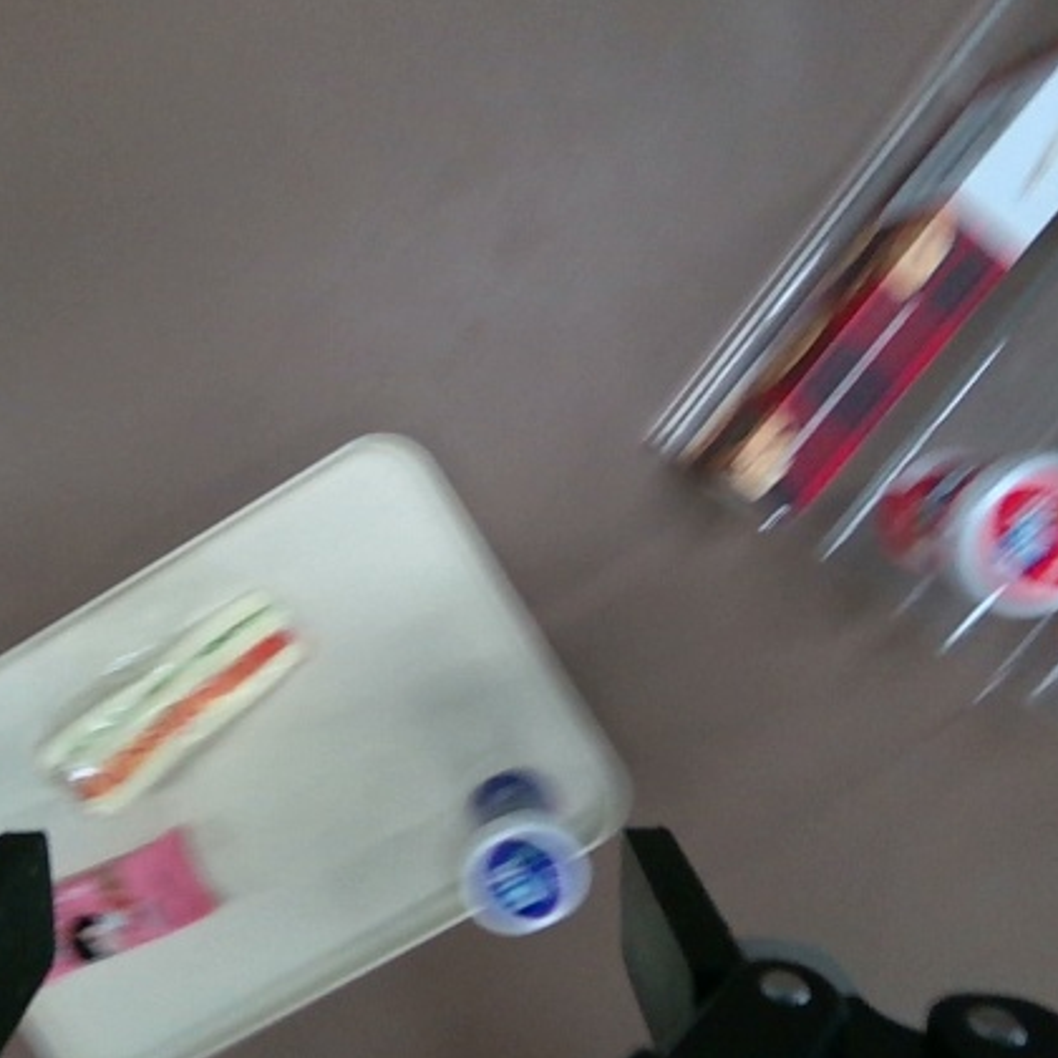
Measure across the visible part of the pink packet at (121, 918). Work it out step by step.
Real span ≈ 5.0 cm
Edges: (98, 868), (134, 946)
Apparent span = √((134 − 98)² + (946 − 868)²) = 86 px
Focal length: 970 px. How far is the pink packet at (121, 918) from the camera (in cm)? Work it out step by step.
Distance from the camera = focal length × real span / apparent span = 970 × 5.0 / 86 = 56.4 cm
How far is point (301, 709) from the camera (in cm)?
55.8
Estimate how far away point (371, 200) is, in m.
0.53
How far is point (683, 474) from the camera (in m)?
0.53
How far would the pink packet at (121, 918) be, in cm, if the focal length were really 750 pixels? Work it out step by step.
Distance from the camera = focal length × real span / apparent span = 750 × 5.0 / 86 = 43.6 cm
